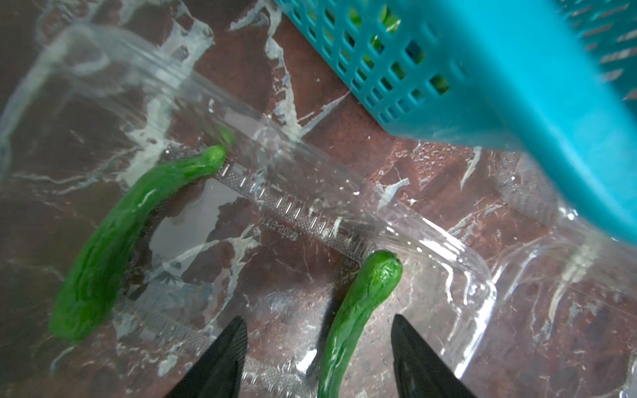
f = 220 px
Answer right or left: where is the pepper at column 85, row 300 relative to the container at column 255, row 246 in the photo? left
Would a 2.2 centimetres advance along the gripper axis move the fingertips beyond the level of the container at column 255, row 246? Reply YES or NO. NO
